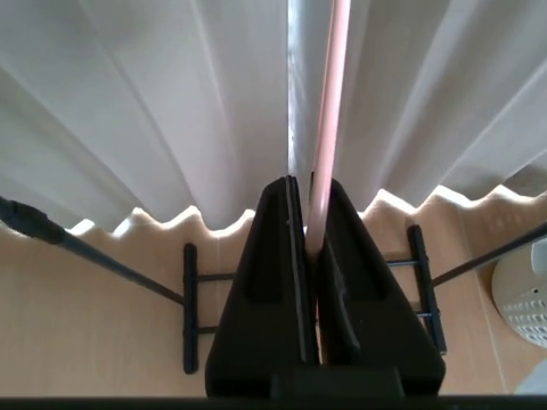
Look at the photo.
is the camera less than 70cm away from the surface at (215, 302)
no

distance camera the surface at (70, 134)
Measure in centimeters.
76.4

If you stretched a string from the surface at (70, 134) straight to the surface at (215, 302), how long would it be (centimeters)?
67.4

